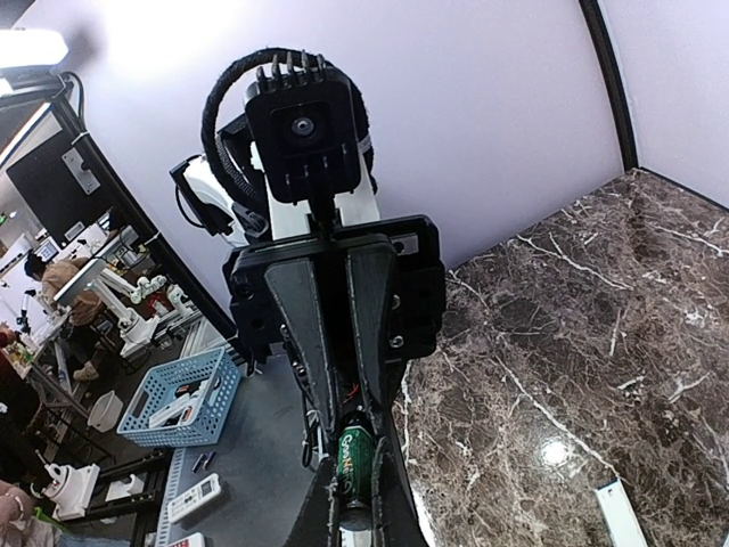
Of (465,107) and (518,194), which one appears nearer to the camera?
(465,107)

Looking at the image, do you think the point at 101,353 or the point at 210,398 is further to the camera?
the point at 101,353

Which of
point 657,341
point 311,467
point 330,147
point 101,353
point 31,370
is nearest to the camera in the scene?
point 330,147

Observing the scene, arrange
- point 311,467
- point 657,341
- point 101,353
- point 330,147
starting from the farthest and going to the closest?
point 101,353
point 311,467
point 657,341
point 330,147

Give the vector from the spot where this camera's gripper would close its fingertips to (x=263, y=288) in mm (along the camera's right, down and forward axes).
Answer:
(-40, -46, 76)

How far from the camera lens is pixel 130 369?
2900 mm

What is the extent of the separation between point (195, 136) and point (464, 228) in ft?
1.848

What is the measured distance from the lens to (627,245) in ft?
1.861

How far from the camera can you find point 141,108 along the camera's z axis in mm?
596

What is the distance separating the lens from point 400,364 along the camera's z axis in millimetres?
172

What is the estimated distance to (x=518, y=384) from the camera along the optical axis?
1.626ft

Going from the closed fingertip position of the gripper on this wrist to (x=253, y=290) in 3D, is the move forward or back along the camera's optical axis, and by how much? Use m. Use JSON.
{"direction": "forward", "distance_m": 0.076}

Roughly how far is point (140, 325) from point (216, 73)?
3.198 ft

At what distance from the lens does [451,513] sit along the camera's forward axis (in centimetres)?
39.8

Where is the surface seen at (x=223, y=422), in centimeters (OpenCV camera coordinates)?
(-26.5, 30.1, 72.8)

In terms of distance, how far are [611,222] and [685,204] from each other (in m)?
0.164

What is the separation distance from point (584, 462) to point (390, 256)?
1.299 feet

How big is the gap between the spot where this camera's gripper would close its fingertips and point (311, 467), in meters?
0.522

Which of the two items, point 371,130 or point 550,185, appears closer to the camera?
point 371,130

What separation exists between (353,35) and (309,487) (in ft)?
2.420

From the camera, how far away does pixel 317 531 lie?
0.201 ft

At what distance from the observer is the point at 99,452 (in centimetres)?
218.7

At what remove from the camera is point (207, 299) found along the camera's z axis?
31.06 inches

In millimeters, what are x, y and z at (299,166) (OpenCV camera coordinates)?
(-21, -40, 141)

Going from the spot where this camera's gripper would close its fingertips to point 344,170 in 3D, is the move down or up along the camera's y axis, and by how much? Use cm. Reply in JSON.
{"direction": "up", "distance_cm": 9.2}

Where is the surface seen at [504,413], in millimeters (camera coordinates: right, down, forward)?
(201, 185, 474)

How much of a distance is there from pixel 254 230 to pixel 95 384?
11.779 ft
